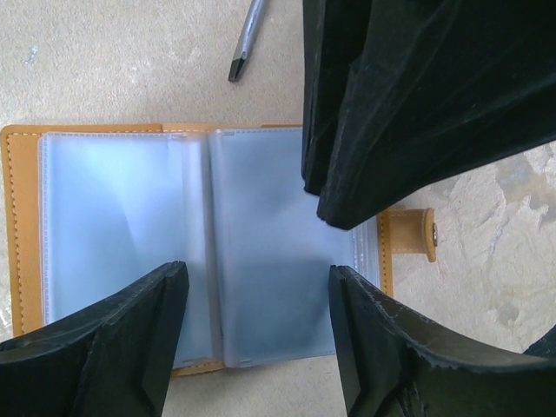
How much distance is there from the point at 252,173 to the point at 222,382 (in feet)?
0.301

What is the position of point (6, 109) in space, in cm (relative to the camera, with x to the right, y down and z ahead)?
(-10.6, -3.9, 14.5)

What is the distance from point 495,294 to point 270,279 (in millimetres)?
130

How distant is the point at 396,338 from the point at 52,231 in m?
0.119

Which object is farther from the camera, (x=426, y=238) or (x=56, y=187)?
(x=426, y=238)

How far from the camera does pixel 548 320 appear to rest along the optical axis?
205mm

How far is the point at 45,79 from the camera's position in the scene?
14.8 cm

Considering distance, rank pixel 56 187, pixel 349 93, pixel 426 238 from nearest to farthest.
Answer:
pixel 349 93, pixel 56 187, pixel 426 238

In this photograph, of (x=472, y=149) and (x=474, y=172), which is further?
(x=474, y=172)

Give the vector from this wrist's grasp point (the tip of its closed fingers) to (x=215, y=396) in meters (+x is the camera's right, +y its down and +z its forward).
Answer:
(-0.019, 0.056, 0.013)

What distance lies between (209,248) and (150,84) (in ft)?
0.243

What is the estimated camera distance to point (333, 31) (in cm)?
8.4

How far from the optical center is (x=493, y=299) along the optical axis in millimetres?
197

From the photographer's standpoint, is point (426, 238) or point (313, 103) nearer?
point (313, 103)

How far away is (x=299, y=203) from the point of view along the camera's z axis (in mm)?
152

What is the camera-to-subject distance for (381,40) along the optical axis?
6.3 centimetres

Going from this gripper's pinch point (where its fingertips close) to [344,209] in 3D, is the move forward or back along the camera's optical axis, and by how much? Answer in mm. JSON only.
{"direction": "back", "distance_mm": 45}

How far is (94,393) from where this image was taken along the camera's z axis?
72mm

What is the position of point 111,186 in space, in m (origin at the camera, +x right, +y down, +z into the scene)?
(-0.061, -0.008, 0.137)

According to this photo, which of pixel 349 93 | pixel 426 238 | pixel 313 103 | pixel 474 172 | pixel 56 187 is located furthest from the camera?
pixel 474 172

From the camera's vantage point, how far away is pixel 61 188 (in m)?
0.133

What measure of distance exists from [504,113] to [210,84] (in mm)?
118

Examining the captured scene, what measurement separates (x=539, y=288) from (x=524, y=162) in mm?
70

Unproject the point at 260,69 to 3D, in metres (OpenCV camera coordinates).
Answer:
(-0.008, -0.063, 0.170)

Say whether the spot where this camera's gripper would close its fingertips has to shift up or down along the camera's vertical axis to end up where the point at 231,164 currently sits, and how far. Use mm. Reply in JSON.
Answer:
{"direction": "up", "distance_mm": 43}

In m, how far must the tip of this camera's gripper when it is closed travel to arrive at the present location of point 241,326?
0.021

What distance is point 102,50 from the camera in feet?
0.505
